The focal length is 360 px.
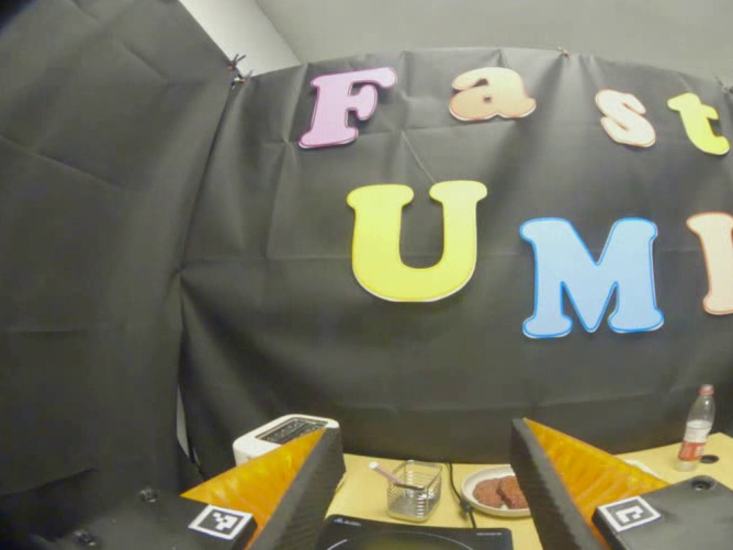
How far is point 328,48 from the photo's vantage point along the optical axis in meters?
2.131

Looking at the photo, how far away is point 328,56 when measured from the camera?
2230 millimetres

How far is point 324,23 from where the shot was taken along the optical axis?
185.5cm

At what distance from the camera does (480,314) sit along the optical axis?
2.612 feet

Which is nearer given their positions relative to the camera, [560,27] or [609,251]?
[609,251]

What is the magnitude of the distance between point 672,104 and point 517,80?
59.7 cm

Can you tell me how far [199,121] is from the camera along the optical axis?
1.018m

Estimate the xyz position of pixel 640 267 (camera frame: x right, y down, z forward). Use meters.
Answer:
(0.691, -0.023, 0.694)

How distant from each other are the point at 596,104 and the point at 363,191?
0.806 meters

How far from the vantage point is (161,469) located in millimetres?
700

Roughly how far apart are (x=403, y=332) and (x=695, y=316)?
2.594 feet

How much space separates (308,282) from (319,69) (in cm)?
93.7

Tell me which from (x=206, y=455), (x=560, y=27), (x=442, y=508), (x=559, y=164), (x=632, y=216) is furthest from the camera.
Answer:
(x=560, y=27)

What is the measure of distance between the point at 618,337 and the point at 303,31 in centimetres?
276.6

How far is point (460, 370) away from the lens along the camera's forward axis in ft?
2.567

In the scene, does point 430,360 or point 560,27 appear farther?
point 560,27

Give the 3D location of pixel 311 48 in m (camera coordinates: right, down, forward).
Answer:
(-0.499, -1.944, 2.142)

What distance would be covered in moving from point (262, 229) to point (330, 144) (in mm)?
356

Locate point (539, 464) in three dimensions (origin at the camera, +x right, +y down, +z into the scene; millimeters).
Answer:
(58, 77, 96)

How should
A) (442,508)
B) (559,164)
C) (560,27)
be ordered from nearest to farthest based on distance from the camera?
(442,508), (559,164), (560,27)

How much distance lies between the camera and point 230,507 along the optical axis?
77 millimetres

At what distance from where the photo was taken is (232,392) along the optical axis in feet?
2.993

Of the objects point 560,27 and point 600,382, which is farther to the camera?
point 560,27
